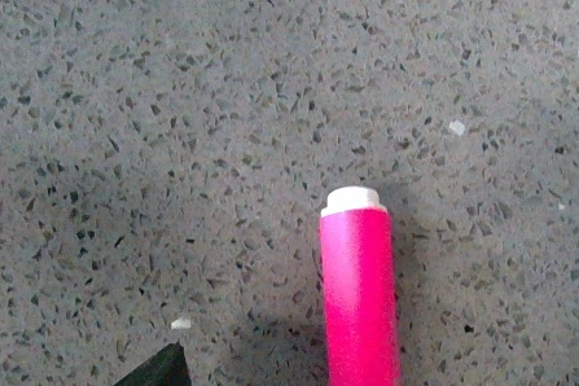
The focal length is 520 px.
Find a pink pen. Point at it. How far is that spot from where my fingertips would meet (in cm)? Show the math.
Where the fingertips would meet: at (390, 361), depth ≈ 10.0 cm
Pink pen: at (356, 251), depth ≈ 10.7 cm
Forward = object depth - fingertip depth = 10.7 - 10.0 = 0.7 cm
Right of the fingertips ≈ -0.6 cm
Down from the fingertips ≈ -2.1 cm
Distance = sqrt(forward^2 + right^2 + down^2) = sqrt(0.7^2 + (-0.6)^2 + (-2.1)^2) = 2.3 cm
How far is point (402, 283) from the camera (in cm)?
12.3
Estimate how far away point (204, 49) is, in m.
0.128
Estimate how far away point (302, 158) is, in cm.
12.6
